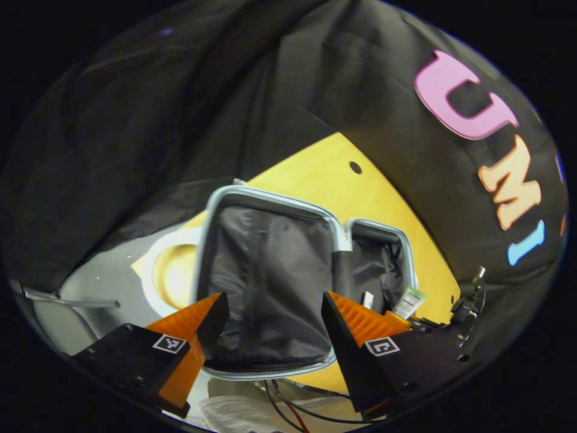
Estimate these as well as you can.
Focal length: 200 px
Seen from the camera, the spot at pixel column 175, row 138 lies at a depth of 0.50 metres.
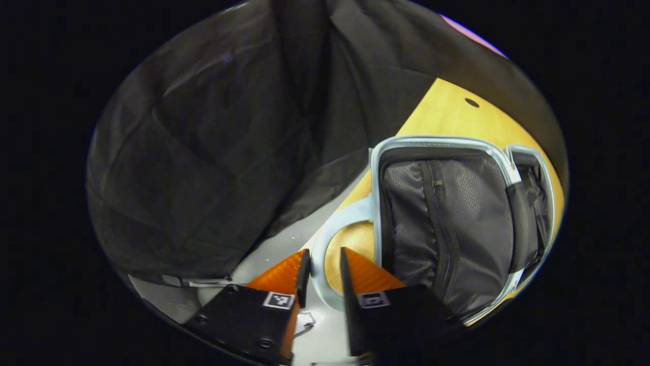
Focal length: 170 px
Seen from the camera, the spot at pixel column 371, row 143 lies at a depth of 0.89 metres.
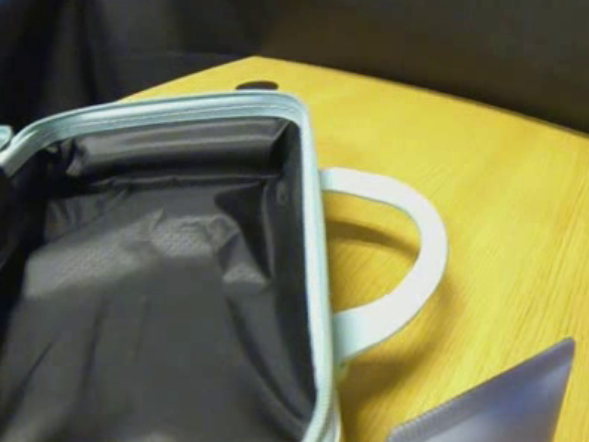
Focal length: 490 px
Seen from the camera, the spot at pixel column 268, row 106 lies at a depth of 0.37 metres.
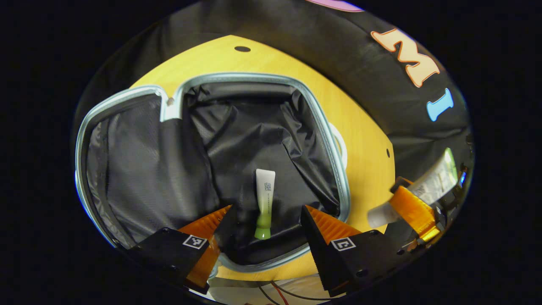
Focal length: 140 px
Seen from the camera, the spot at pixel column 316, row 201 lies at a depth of 0.24 metres.
